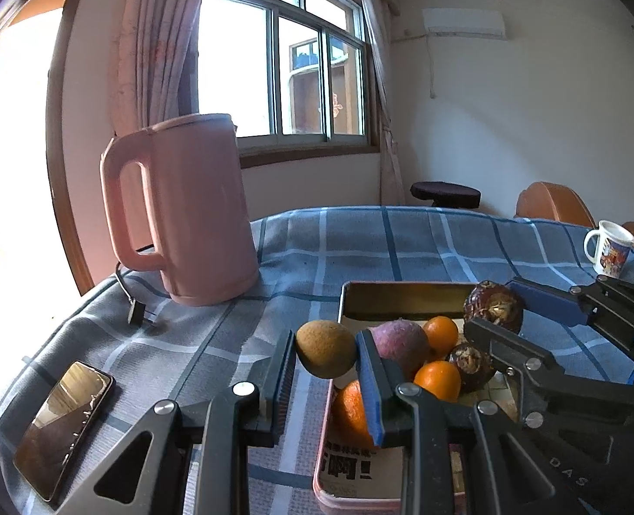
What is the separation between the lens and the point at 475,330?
0.368ft

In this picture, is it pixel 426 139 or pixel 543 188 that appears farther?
pixel 426 139

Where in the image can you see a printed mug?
(611,248)

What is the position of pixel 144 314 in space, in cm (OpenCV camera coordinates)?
(-21.6, 6.8, 27.7)

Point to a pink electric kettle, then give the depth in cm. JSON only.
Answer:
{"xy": [190, 213], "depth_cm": 27.2}

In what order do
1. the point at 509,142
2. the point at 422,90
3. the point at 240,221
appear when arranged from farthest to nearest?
the point at 422,90 → the point at 509,142 → the point at 240,221

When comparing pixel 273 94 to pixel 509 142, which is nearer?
pixel 273 94

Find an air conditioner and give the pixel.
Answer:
[463, 22]

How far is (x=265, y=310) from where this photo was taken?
0.950 ft

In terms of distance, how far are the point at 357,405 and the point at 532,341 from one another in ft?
0.697

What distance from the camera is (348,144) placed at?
6.295 ft

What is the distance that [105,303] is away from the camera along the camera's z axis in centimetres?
26.0

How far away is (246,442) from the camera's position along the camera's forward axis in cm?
6.2

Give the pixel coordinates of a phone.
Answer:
(64, 421)

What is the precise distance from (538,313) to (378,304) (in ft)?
0.535

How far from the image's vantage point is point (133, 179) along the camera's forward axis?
0.706 meters

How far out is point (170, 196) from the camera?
25.8cm

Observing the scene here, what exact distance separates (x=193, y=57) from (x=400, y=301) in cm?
117.8

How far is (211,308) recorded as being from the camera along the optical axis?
29.9 centimetres

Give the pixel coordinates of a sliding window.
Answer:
(285,66)

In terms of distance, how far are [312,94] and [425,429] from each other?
76.93 inches

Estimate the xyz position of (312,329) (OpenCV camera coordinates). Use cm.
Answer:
(-0.2, 3.0, 10.9)

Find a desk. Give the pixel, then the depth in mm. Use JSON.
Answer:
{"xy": [364, 248], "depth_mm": 391}
